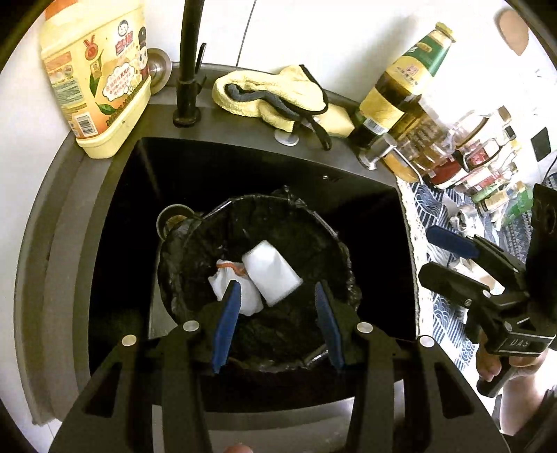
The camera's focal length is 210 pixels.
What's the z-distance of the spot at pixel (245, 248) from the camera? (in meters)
Roughly 0.372 m from the viewpoint.
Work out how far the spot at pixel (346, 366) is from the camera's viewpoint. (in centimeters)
That's 6.2 cm.
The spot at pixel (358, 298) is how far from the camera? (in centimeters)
27.9 cm.
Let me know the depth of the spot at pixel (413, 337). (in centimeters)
It's about 23.3 cm away.
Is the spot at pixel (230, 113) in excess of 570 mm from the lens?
No
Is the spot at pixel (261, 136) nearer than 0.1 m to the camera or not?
No
